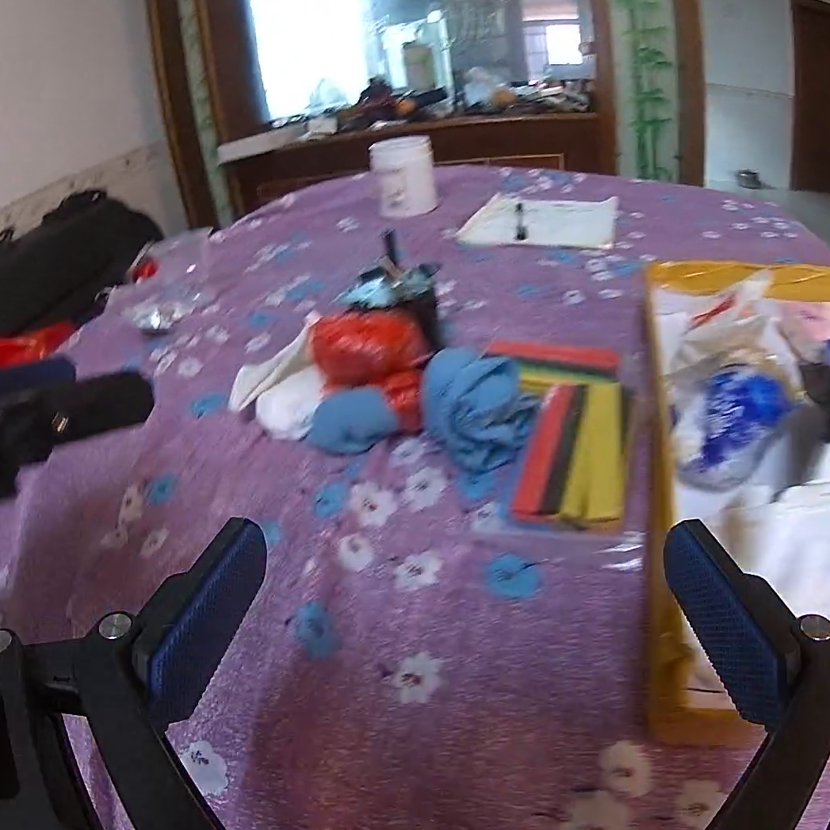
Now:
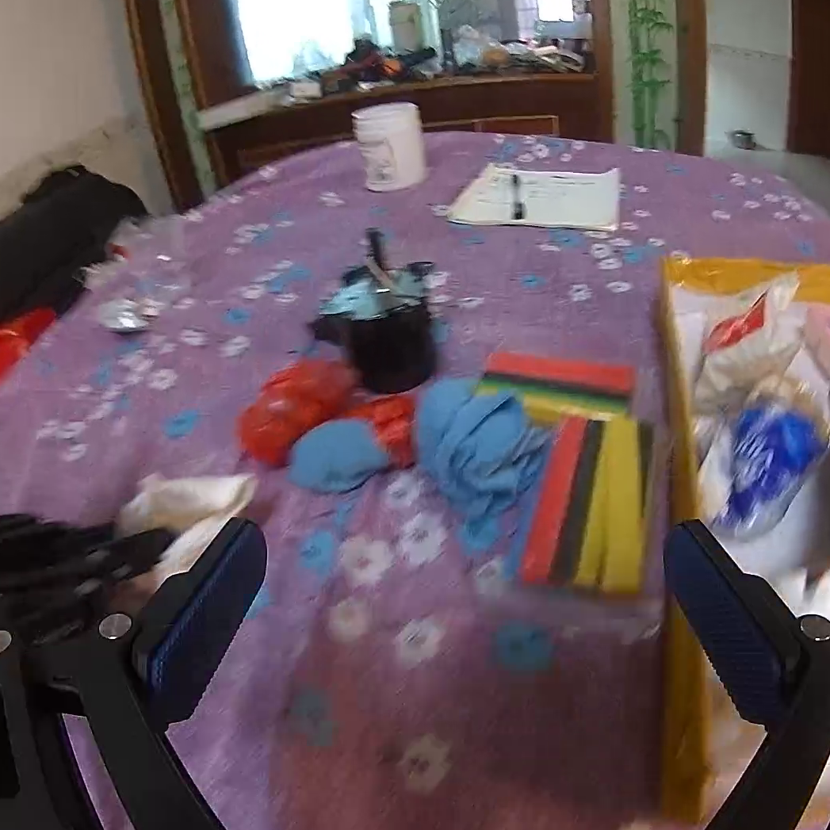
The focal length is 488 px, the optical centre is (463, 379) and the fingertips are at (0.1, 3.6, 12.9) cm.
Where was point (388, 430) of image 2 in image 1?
[399, 397]
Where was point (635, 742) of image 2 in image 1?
[619, 659]
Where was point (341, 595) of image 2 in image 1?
[348, 530]
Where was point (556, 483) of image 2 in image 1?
[546, 436]
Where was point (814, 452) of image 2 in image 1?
[783, 408]
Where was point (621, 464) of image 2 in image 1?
[604, 420]
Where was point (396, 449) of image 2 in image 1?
[405, 414]
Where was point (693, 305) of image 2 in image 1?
[676, 305]
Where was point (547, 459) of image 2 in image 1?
[538, 418]
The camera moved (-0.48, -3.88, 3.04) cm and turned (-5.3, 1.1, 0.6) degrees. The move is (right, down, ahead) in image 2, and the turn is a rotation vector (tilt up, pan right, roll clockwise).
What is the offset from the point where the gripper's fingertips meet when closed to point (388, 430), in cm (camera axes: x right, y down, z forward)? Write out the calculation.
Same point in image 1: (399, 397)
Lens distortion: small
Without the rotation = (399, 397) rotated by (5.3, -1.1, -0.6) degrees = (389, 353)
Disparity in y = 353 - 430 = -77 px
Pixels from centre = 353 - 379 = -26 px
Depth = (focal length * move down - pixels from centre * move ahead) / disparity = (488 * (-3.88) - (-26) * 3.04) / (-77) = (-1893.44 - (-79.04)) / (-77) = -1814.4 / (-77) = 23.6 cm
Right of the camera = (x - centre x) * depth / focal length = (388 - 463) * 23.6 / 488 = -3.6 cm
Down from the camera = (y - centre y) * depth / focal length = (430 - 379) * 23.6 / 488 = 2.5 cm
From the fingertips = (right, down, depth) - fingertips = (-3.6, 2.5, 23.6) - (0.1, 3.6, 12.9) = (-3.7, -1.1, 10.7) cm
Is that point where the fingertips would close? no
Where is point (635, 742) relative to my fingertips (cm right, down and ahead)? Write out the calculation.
Same point in image 1: (619, 659)
Lens distortion: too large to triangulate
Depth by eye: about 12.5 cm
Right of the camera: about 5.9 cm
Down from the camera: about 12.4 cm
From the fingertips = (right, down, depth) - fingertips = (5.9, 12.4, 12.5) - (0.1, 3.6, 12.9) = (5.8, 8.8, -0.4) cm
Is that point where the fingertips would close? no
